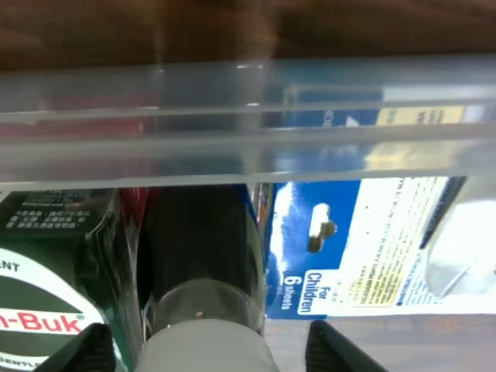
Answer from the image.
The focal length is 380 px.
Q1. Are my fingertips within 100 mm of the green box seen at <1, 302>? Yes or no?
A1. Yes.

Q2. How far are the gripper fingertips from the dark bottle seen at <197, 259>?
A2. It measures 0.024 m.

